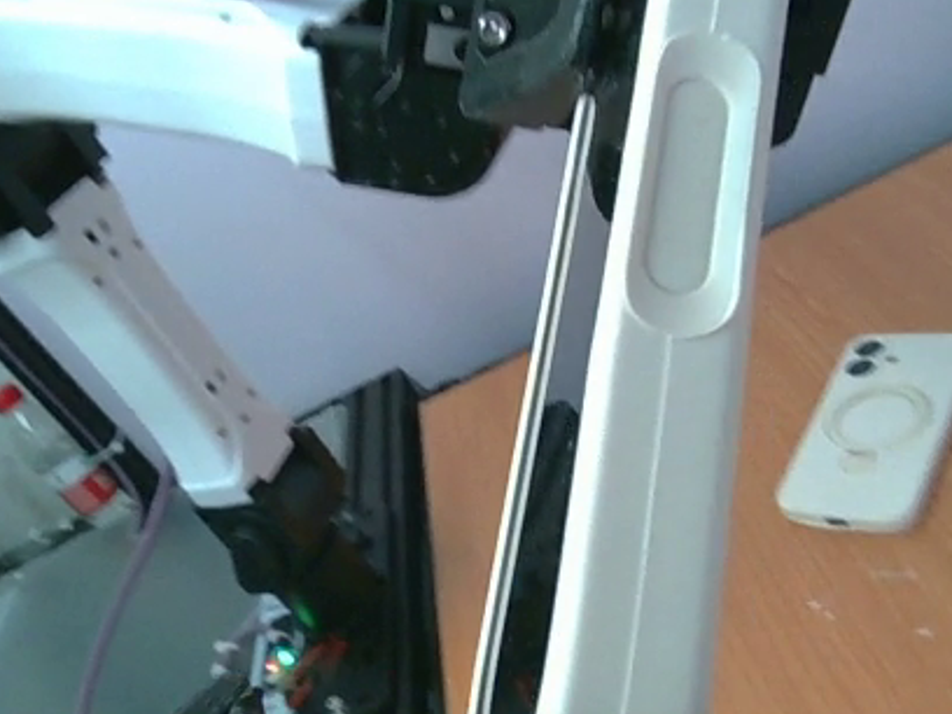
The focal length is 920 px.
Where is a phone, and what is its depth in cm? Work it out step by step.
Location: (862, 472)
Edges: (818, 405), (945, 451)
Size in pixels = √((945 − 818)² + (451 − 405)²) = 135 px
Actual size ≈ 7.9 cm
Distance = focal length × actual size / size in pixels = 920 × 7.9 / 135 = 53.8 cm
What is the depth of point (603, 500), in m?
0.070
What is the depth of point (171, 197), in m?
0.796
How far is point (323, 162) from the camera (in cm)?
34.0
